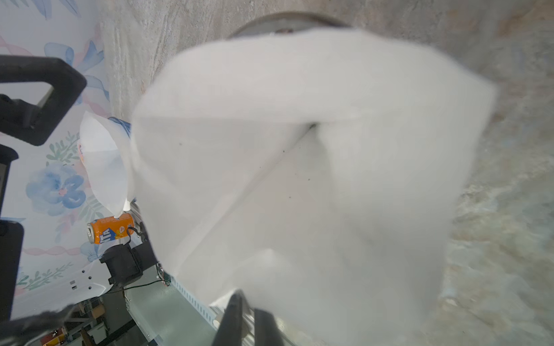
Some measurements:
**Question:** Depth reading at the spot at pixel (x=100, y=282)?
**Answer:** Approximately 42.9 centimeters

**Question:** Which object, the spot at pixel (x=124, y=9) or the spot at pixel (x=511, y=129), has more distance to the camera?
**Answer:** The spot at pixel (x=124, y=9)

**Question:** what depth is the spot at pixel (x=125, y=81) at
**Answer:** Approximately 49.3 centimeters

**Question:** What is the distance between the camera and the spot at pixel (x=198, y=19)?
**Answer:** Approximately 33.0 centimeters

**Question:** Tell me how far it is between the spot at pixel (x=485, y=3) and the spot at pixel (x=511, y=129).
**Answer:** Approximately 8.6 centimeters

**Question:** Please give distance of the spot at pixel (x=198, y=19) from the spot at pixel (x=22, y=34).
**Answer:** Approximately 49.1 centimeters

